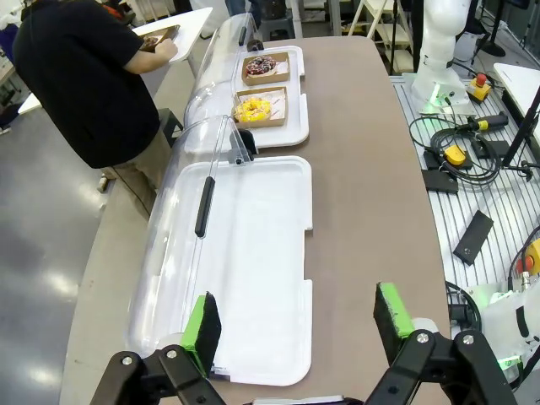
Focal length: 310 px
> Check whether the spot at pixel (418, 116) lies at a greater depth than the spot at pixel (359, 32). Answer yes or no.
no
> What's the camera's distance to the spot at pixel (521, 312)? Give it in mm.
The camera is 375 mm from the spot at pixel (521, 312).
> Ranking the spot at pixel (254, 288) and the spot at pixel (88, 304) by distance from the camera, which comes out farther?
The spot at pixel (88, 304), I'd say.
